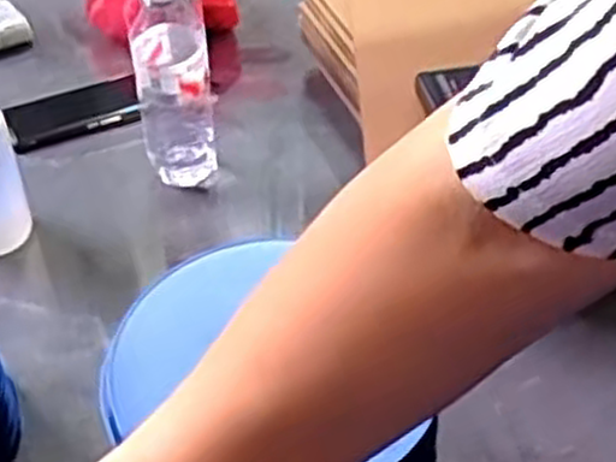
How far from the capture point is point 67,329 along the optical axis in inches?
32.38

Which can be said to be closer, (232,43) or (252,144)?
(252,144)

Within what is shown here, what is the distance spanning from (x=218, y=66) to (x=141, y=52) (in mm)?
214

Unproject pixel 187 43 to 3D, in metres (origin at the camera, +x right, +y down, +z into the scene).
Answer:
(-0.117, -0.181, 0.903)

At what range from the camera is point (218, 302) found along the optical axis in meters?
0.533

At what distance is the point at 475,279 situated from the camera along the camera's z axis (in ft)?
1.003

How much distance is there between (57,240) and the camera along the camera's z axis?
3.014 ft

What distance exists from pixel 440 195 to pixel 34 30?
960 millimetres

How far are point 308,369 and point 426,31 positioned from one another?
71.3 cm

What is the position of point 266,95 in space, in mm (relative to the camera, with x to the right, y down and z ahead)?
(-49, -160, 1102)

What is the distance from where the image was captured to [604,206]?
0.896 ft

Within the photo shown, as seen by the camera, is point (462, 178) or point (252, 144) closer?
point (462, 178)

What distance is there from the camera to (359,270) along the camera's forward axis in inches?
12.74

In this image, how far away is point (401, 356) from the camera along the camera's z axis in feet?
1.055

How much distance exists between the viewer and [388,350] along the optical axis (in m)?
0.321

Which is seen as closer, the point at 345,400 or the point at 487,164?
the point at 487,164

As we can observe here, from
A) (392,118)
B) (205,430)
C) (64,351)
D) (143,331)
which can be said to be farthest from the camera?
(392,118)

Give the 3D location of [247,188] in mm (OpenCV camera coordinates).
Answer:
(-64, -45, 980)

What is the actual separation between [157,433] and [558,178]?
19.1 centimetres

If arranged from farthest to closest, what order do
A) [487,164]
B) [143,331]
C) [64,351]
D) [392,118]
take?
[392,118]
[64,351]
[143,331]
[487,164]

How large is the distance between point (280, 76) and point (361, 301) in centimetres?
83.3

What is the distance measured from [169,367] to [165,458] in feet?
0.504

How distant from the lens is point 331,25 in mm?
995
